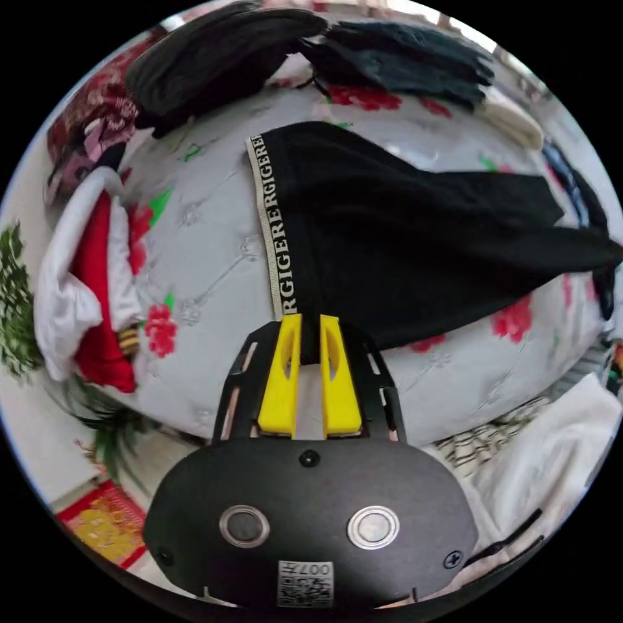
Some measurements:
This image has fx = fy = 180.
Question: From where this photo was taken, how far away is the spot at pixel (x=209, y=193) (centimetres)?
Answer: Looks like 19.9 centimetres.

Question: distance from camera to the spot at pixel (x=274, y=180) (centimetres)?
Answer: The spot at pixel (x=274, y=180) sits about 18.8 centimetres away.

Question: how far is it the spot at pixel (x=354, y=453) to the spot at pixel (x=165, y=219)
(Unit: centimetres)
Answer: I'd say 35.2 centimetres.

